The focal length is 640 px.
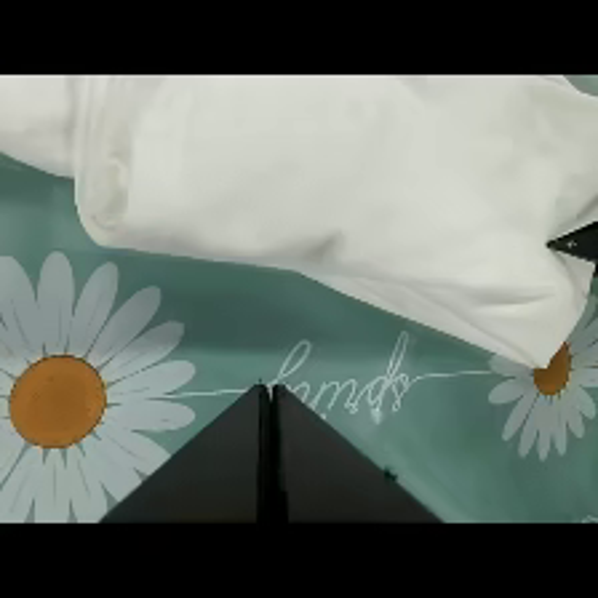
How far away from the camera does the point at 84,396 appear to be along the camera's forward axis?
0.873 ft

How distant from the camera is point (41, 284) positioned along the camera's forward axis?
25.5cm

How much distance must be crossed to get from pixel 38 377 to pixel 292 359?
11.9 centimetres

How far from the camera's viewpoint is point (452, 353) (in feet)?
1.222

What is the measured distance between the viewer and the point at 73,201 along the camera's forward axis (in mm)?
260

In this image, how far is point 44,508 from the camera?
0.853 feet

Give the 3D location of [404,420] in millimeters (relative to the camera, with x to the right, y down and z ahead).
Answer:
(70, 62, 356)

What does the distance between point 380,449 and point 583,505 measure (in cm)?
19.3

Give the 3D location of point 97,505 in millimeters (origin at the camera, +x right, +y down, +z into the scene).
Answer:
(-77, 83, 271)

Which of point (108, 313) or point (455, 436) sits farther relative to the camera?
point (455, 436)

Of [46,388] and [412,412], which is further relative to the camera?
[412,412]

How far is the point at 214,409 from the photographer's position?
0.297 m

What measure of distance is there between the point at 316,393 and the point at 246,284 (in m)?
0.068

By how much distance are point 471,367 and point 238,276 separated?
0.164m

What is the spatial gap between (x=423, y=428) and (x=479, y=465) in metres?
0.054

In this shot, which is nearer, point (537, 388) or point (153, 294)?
point (153, 294)

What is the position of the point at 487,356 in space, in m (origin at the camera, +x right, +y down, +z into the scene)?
(0.126, 0.028, 0.387)

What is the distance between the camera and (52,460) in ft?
0.855

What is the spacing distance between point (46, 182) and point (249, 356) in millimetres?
118

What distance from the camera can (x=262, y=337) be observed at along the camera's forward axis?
308mm

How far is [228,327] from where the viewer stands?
29.8 cm
